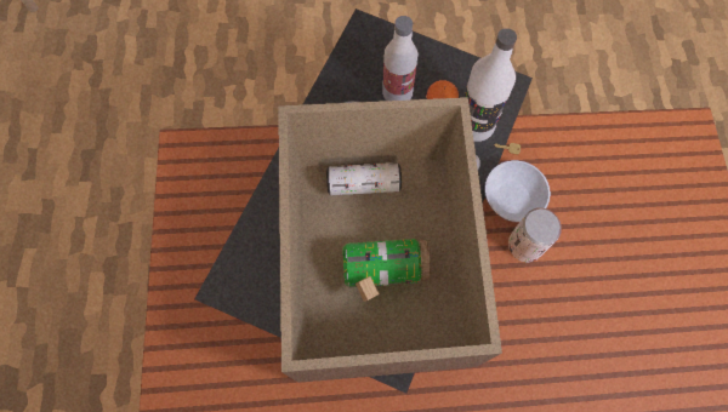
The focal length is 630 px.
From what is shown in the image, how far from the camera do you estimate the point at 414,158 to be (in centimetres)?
118.6

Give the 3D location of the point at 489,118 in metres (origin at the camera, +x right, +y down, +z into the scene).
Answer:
(0.226, -0.158, 1.118)

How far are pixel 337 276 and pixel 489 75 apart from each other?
1.429 feet

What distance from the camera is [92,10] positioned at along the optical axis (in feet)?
6.67

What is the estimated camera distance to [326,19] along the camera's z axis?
2.02 metres

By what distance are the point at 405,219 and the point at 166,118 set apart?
1.04m

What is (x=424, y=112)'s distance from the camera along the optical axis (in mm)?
1008

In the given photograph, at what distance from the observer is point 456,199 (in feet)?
3.57

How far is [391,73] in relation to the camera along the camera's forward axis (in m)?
1.13

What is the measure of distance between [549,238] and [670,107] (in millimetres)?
1173

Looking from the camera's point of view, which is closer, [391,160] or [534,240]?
[534,240]

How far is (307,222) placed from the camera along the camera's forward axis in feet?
3.80

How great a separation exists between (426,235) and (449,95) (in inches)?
10.71

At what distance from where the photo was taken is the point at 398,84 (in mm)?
1160

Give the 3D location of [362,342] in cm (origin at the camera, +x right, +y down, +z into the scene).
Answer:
(-0.2, 23.2, 108.8)
